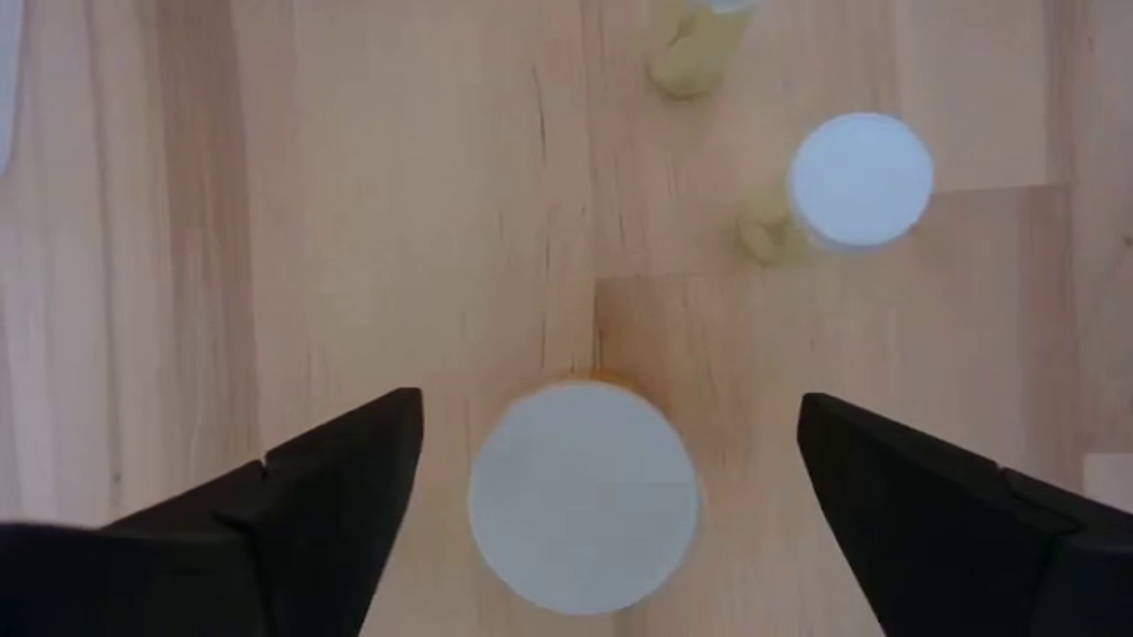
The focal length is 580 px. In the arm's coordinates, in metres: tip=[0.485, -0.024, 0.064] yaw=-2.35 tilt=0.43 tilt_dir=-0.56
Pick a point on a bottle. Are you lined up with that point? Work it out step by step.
Bottle: at (691, 71)
Where the gripper would land: (623, 423)
Gap right in the picture ≈ 0.020 m
Gap up in the picture ≈ 0.095 m
Picture right, in the arm's axes = (cos(yaw), sin(yaw)) = (cos(-2.35), sin(-2.35)) = (-0.703, -0.711)
Picture up, in the arm's axes = (-sin(yaw), cos(yaw)) = (0.711, -0.703)
Move = gap right · picture right + gap up · picture up = 0.020 · (-0.703, -0.711) + 0.095 · (0.711, -0.703) = (0.053, -0.081) m
Target = tip + move = (0.485, -0.024) + (0.053, -0.081) = (0.538, -0.105) m
Distance to move = √(0.053² + (-0.081)²) = 0.097 m
Lined up (within 0.02 m)? 0.097 ≥ 0.02, so no
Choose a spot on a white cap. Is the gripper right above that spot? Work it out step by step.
White cap: at (859, 183)
Where the gripper would land: (623, 423)
Gap right in the picture ≈ 0.047 m
Gap up in the picture ≈ 0.046 m
Picture right, in the arm's axes = (cos(yaw), sin(yaw)) = (cos(-2.35), sin(-2.35)) = (-0.703, -0.711)
Picture up, in the arm's axes = (-sin(yaw), cos(yaw)) = (0.711, -0.703)
Move = gap right · picture right + gap up · picture up = 0.047 · (-0.703, -0.711) + 0.046 · (0.711, -0.703) = (0.000, -0.066) m
Target = tip + move = (0.485, -0.024) + (0.000, -0.066) = (0.485, -0.090) m
Distance to move = √(0.000² + (-0.066)²) = 0.066 m
Lined up (within 0.02 m)? 0.066 ≥ 0.02, so no
